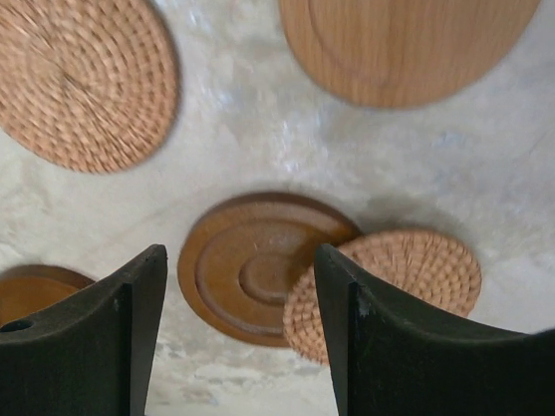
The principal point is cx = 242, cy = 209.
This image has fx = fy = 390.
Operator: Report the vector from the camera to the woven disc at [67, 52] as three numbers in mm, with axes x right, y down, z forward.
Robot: (-74, -66, 164)
